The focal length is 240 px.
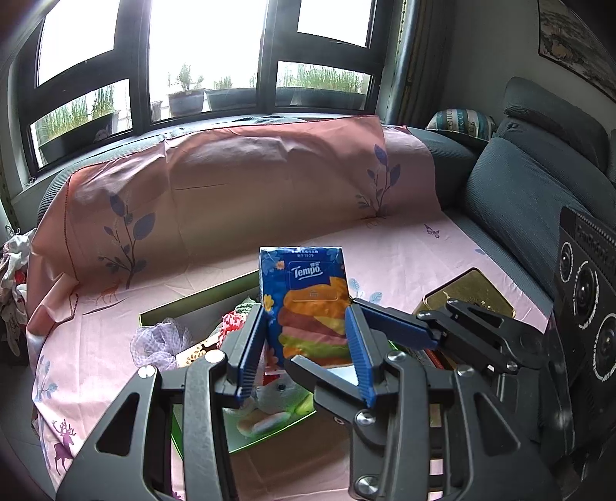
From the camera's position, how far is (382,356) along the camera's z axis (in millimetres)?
79

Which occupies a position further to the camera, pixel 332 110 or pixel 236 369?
pixel 332 110

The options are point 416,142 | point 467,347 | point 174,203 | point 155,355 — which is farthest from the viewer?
point 416,142

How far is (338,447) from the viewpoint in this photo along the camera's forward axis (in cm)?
21.2

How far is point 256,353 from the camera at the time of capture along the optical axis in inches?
3.61

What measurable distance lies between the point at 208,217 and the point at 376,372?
431mm

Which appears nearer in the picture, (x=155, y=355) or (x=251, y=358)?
(x=251, y=358)

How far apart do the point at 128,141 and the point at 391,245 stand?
1.032 meters

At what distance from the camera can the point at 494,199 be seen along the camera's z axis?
0.615 m

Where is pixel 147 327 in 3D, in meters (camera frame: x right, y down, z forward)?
(-0.198, 0.092, 0.229)

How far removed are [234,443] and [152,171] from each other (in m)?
0.454

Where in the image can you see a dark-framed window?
(207, 61)

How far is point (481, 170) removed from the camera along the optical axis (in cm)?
66.7

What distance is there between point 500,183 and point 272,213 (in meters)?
0.770

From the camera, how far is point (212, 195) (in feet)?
1.364

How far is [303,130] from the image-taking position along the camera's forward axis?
489mm

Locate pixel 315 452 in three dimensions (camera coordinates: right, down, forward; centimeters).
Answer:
(0.8, 23.8, 20.7)

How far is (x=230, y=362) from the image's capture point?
0.239 ft
